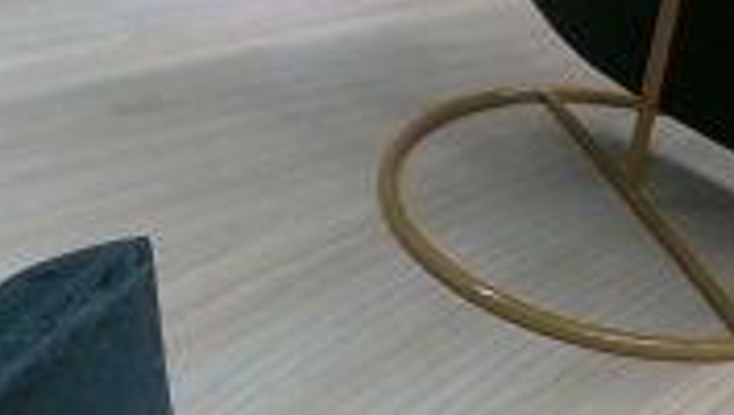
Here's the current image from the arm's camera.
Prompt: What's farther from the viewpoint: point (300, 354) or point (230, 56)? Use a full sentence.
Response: Comparing point (300, 354) with point (230, 56), the object at greater depth is point (230, 56).

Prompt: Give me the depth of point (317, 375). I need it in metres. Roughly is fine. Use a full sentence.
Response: The distance from the camera to point (317, 375) is 0.21 m.

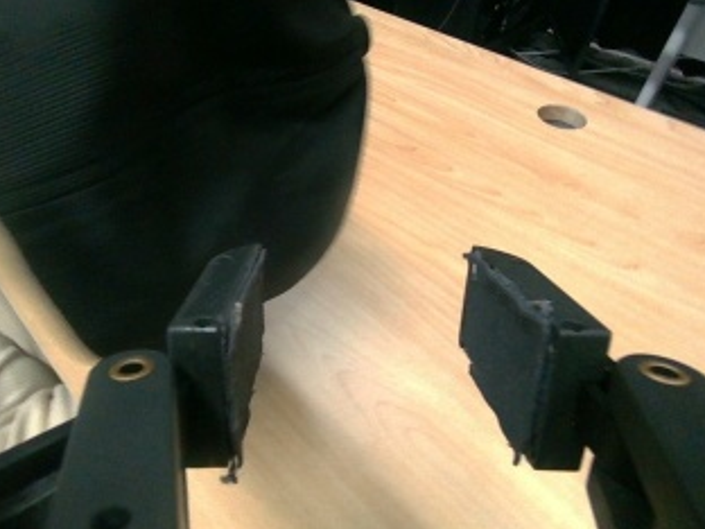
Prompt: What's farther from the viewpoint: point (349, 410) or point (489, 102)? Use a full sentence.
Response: Comparing point (349, 410) with point (489, 102), the object at greater depth is point (489, 102).

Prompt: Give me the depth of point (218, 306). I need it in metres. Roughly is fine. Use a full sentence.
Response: The distance from the camera to point (218, 306) is 0.07 m.

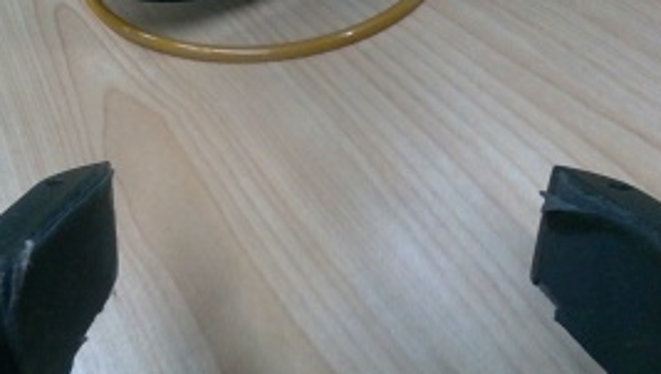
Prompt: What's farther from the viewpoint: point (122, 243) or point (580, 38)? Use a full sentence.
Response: Comparing point (122, 243) with point (580, 38), the object at greater depth is point (580, 38).

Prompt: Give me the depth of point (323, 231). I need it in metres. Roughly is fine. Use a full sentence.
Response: The distance from the camera to point (323, 231) is 0.15 m.

